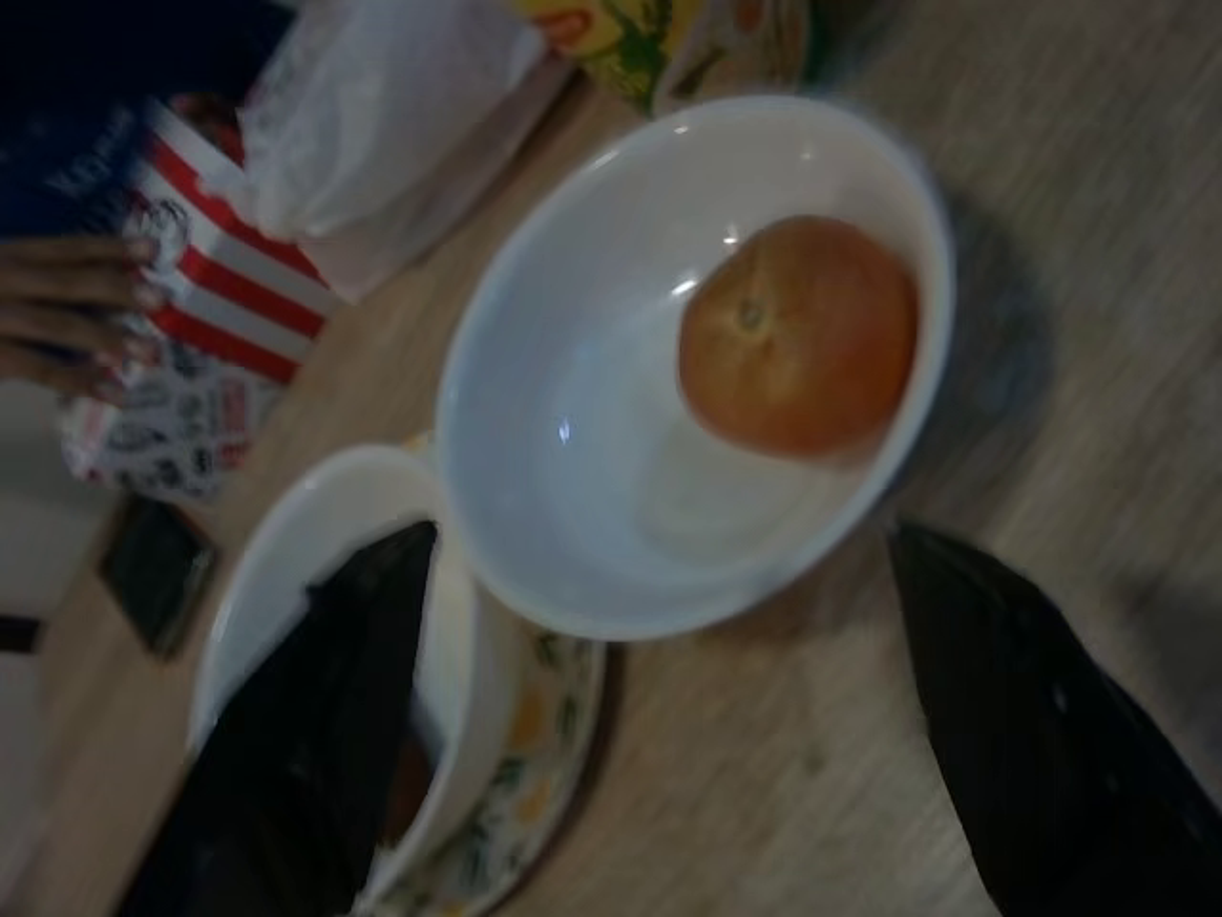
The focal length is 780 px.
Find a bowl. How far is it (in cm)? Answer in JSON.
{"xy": [552, 438], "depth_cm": 25.7}
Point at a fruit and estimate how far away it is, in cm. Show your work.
Pixel: (799, 335)
Edges: (772, 456), (825, 219)
Apparent size = sqrt((825 - 772)^2 + (456 - 219)^2) = 243 px
Actual size ≈ 5.9 cm
Distance from the camera = focal length * actual size / apparent size = 780 * 5.9 / 243 = 18.9 cm
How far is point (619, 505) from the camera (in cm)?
24.2
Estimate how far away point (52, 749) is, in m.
0.546
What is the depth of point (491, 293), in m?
0.252
